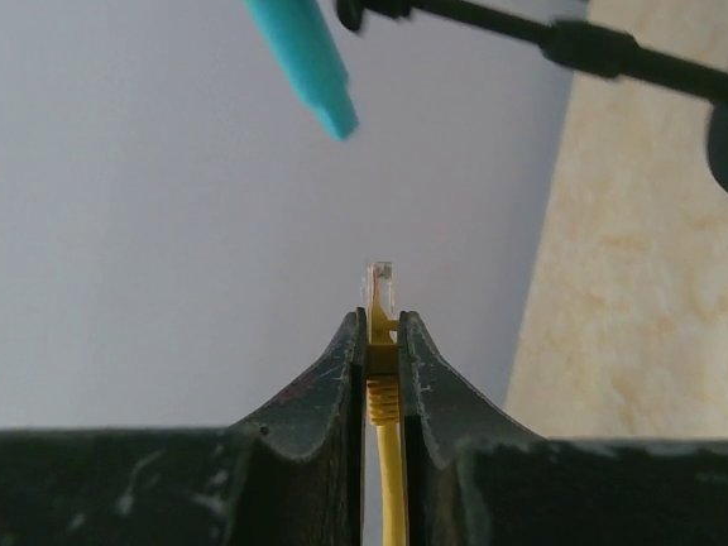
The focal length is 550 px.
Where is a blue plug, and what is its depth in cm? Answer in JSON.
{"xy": [283, 5], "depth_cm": 25.4}
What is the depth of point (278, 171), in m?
0.612
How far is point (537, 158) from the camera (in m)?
0.664
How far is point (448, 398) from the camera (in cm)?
8.7
